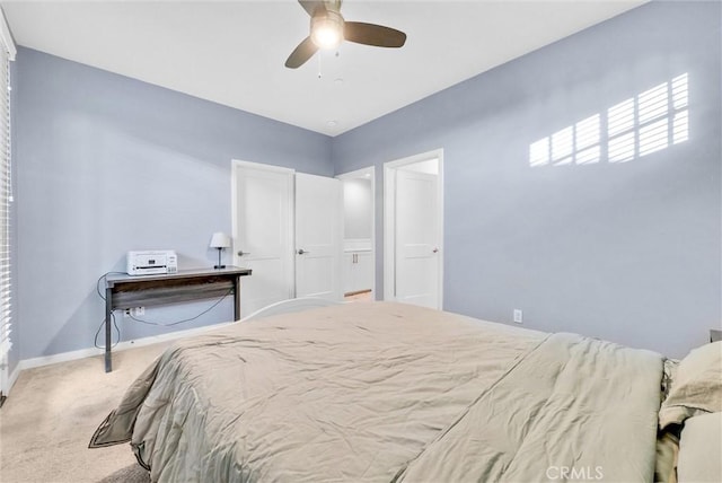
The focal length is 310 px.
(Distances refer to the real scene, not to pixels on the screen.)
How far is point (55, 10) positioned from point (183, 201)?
1.73m

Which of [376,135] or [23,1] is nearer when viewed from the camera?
[23,1]

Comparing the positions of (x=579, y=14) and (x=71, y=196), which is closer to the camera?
(x=579, y=14)

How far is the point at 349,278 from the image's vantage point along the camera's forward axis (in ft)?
19.8

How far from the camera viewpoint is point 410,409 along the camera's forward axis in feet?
2.83

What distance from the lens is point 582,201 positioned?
241 cm

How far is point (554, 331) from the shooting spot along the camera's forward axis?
256 centimetres

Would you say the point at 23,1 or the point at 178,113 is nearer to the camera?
the point at 23,1

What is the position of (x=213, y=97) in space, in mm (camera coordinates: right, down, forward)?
(-1682, -1643, 3500)

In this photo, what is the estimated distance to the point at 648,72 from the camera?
213 cm

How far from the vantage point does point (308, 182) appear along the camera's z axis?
14.4 feet

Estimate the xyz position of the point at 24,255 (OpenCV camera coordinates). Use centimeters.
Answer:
(-286, 12, 260)

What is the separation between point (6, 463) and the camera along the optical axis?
1.52 m

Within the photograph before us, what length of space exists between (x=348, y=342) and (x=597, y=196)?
7.37 feet

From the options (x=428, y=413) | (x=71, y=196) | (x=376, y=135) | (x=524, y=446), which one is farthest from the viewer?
(x=376, y=135)

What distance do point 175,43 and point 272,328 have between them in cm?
255

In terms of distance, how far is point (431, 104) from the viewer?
3.48 metres

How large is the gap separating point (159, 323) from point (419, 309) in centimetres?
289

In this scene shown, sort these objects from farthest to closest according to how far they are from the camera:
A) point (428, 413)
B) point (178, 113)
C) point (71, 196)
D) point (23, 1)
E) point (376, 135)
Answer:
1. point (376, 135)
2. point (178, 113)
3. point (71, 196)
4. point (23, 1)
5. point (428, 413)

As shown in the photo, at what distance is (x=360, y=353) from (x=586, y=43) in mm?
2914

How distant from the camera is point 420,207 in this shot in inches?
171

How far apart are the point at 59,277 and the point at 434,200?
4331 millimetres

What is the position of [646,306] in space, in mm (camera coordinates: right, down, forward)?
(2012, 456, 2156)
